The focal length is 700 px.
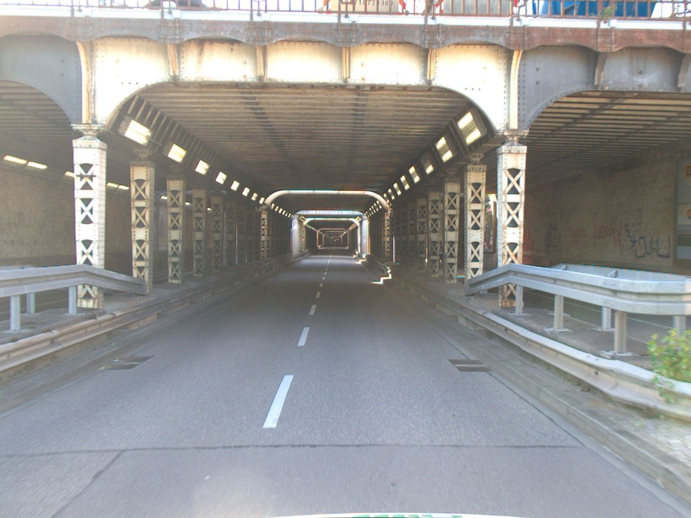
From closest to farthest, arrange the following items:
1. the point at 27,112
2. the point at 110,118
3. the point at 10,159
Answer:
the point at 110,118, the point at 27,112, the point at 10,159

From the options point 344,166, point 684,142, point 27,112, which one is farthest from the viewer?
point 344,166

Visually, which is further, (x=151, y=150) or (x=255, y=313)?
(x=255, y=313)

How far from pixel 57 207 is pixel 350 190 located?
57.9 ft

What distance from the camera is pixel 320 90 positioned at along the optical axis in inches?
530

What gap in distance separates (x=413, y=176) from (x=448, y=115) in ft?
31.9

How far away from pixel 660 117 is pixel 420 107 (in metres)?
5.68

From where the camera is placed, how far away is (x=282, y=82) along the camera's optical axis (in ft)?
42.5

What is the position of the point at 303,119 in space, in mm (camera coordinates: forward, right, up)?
(16843, -1005, 3205)

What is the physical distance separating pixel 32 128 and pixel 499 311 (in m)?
12.8

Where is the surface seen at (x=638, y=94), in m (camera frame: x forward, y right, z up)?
(13.34, 5.69, 3.05)

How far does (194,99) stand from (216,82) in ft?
5.94

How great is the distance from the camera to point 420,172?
2426cm

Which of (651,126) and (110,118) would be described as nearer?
(110,118)

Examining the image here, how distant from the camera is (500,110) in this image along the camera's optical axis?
1302 centimetres

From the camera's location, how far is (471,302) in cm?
1438

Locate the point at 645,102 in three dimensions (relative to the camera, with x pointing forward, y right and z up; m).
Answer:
(14.17, 6.18, 3.07)

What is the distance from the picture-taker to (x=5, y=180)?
22793 mm

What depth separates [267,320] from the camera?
55.5ft

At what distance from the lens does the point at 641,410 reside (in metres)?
6.51

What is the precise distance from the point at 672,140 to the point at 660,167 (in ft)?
4.45

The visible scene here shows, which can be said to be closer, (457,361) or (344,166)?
(457,361)

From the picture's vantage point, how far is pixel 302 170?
1141 inches
